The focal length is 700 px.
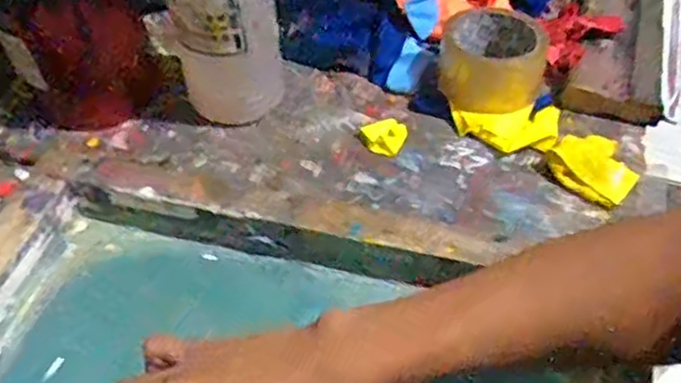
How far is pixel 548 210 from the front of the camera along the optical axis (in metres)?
0.544

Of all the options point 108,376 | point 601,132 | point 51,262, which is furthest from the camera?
point 601,132

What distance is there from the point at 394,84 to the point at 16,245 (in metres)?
0.329

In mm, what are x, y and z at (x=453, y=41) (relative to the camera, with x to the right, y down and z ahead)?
(103, -134, 620)

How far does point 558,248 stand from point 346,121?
0.928 ft

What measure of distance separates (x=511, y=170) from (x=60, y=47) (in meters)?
0.380

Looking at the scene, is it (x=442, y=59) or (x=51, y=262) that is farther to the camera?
(x=442, y=59)

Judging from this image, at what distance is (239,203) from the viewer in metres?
0.520

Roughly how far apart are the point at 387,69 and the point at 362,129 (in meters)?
0.084

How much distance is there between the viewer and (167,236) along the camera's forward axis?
0.543 meters

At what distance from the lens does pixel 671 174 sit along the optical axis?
0.560 m

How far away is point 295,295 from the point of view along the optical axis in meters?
0.518

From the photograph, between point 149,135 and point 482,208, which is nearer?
point 482,208

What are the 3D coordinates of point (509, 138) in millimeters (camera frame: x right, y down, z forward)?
(144, -45, 579)

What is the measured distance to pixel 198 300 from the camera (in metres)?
0.519

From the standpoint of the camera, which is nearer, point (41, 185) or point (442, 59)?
point (41, 185)

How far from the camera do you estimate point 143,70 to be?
61.3 centimetres

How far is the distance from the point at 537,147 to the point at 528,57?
8.5 centimetres

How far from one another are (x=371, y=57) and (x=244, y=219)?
8.69 inches

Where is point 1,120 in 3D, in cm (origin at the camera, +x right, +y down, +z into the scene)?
(-28.0, -5.9, 61.7)

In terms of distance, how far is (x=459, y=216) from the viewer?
1.790ft

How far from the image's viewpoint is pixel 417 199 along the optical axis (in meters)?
0.555

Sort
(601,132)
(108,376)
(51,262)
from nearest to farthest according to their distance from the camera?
(108,376) < (51,262) < (601,132)
